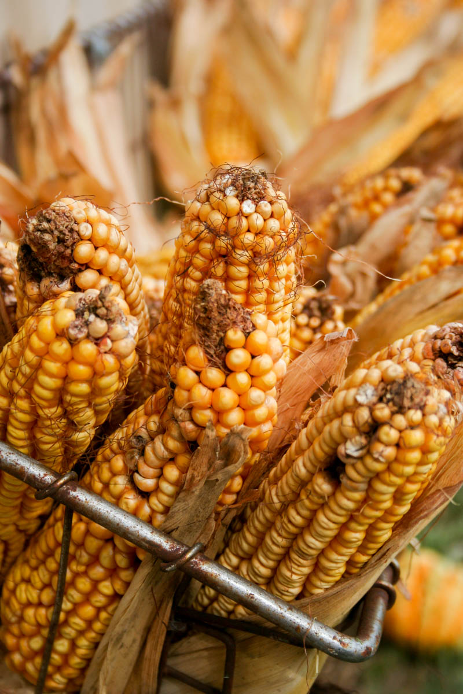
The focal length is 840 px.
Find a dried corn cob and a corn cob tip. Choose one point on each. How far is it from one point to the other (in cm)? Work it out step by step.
Dried corn cob: pixel (217, 392), depth: about 29.8 cm
Corn cob tip: pixel (50, 245), depth: about 29.6 cm
Offset in the image plane: about 7.9 cm
Depth offset = 29.8 - 29.6 = 0.2 cm
Straight-line distance = sqrt(offset in the image plane^2 + depth offset^2) = sqrt(7.9^2 + 0.2^2) = 7.9 cm
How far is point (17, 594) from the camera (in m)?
0.356
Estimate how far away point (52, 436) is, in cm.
31.1
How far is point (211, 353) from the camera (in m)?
0.297
